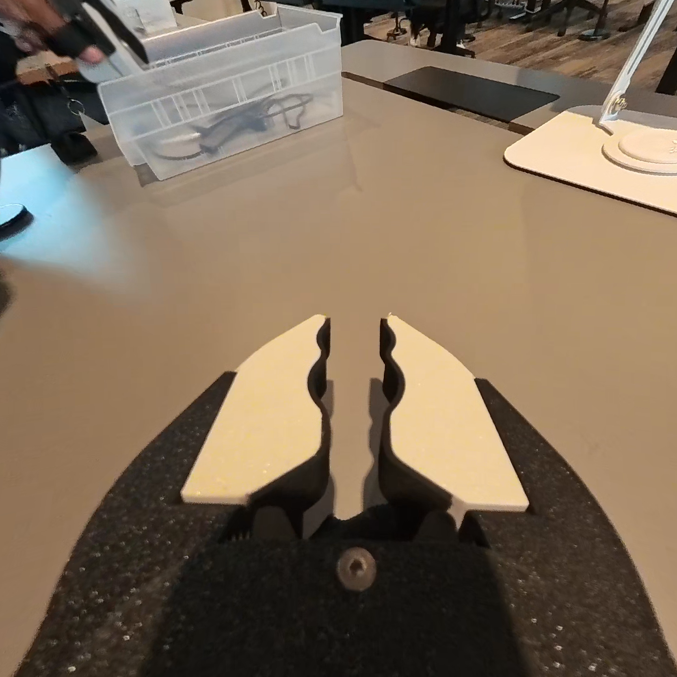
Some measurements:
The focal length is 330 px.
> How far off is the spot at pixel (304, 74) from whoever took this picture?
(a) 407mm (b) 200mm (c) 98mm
(a)
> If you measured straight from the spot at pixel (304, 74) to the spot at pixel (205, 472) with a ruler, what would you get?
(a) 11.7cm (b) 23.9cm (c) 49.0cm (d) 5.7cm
(c)
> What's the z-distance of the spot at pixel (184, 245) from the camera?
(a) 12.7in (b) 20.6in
(a)
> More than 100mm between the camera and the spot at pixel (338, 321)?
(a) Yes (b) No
(a)
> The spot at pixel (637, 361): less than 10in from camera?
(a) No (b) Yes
(b)
